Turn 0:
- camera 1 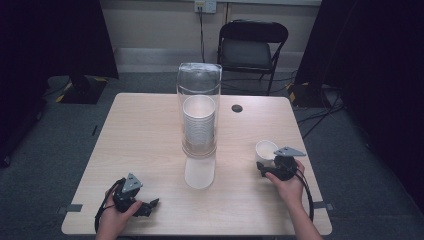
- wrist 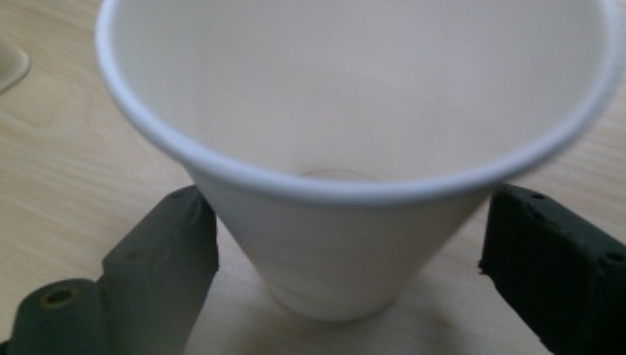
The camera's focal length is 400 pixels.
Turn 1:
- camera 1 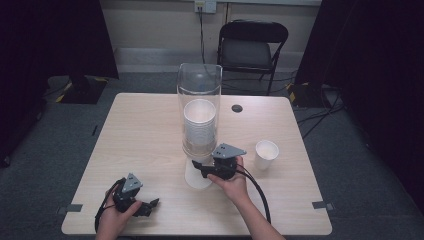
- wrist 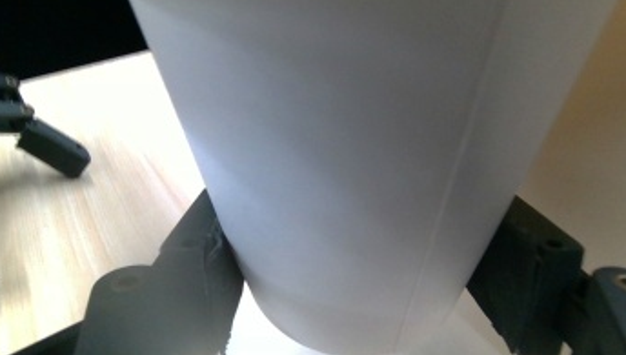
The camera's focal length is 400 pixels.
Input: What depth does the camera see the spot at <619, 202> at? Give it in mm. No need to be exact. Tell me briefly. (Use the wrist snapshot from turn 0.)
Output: 136mm or so.
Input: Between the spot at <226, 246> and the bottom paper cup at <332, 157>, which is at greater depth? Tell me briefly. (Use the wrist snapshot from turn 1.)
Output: The spot at <226, 246> is deeper.
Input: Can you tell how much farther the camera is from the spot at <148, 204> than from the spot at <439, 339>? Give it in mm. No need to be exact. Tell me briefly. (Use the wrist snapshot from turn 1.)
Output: It's 87mm deeper.
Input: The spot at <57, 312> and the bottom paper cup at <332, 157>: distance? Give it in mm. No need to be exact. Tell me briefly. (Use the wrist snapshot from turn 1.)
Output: roughly 203mm
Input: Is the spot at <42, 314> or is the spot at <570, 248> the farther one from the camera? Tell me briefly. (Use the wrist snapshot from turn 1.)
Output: The spot at <42, 314> is deeper.
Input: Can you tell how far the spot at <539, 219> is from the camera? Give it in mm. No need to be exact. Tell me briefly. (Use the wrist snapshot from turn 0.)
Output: That's 77mm.
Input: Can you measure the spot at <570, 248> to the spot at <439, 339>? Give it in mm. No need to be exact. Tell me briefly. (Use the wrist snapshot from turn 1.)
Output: My estimate is 113mm.
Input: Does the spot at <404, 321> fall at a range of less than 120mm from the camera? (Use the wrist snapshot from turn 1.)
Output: yes
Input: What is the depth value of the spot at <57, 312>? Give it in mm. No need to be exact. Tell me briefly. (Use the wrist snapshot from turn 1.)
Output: About 192mm.
